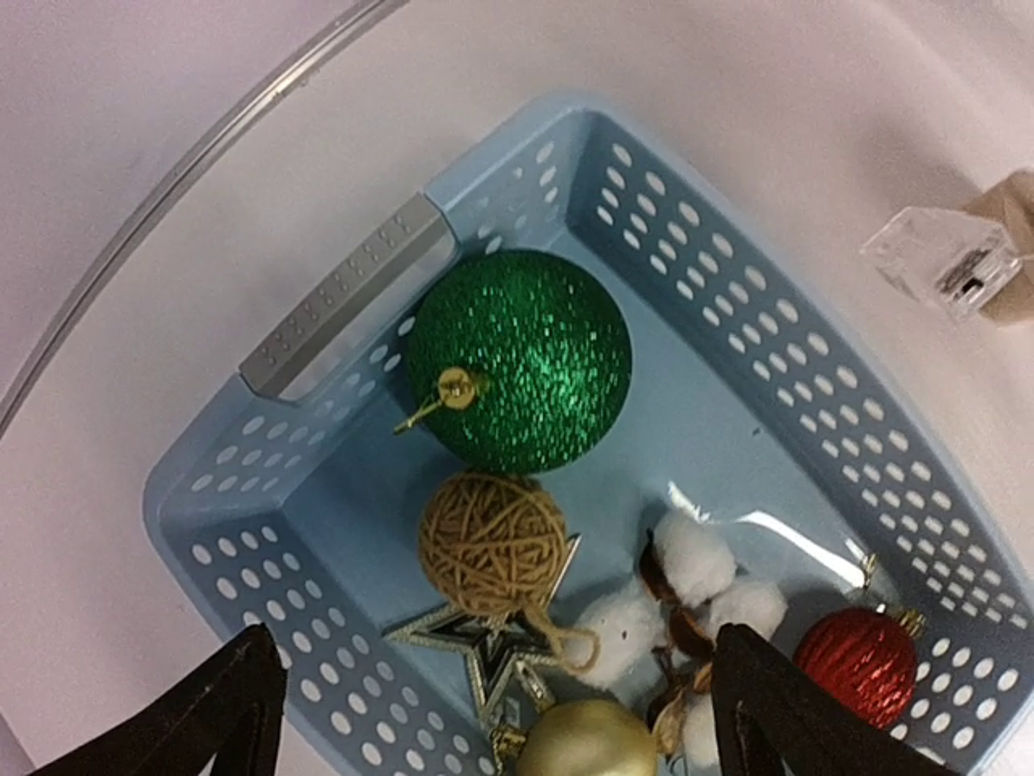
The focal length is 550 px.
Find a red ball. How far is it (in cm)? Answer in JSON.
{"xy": [860, 653], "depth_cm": 16.3}
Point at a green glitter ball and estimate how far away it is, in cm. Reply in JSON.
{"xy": [522, 319], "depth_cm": 16.0}
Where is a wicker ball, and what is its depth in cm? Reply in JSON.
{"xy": [493, 532], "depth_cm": 17.8}
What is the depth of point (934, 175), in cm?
23.1
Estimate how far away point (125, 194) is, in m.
0.27
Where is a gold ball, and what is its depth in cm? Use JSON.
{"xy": [584, 736], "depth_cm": 17.3}
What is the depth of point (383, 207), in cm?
25.4
